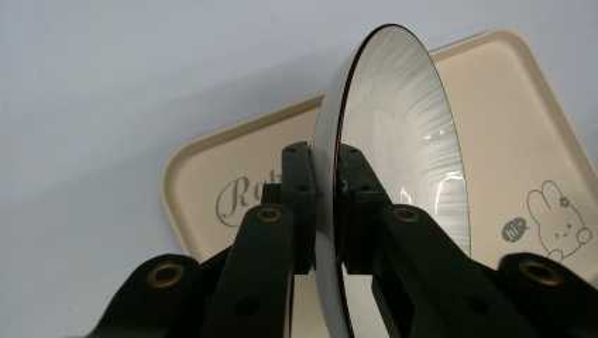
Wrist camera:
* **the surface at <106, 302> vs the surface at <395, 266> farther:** the surface at <106, 302>
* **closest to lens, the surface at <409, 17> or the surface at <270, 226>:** the surface at <270, 226>
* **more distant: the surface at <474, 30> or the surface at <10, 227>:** the surface at <474, 30>
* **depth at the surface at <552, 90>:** 31.0 cm
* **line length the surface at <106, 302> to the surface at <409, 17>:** 33.9 cm
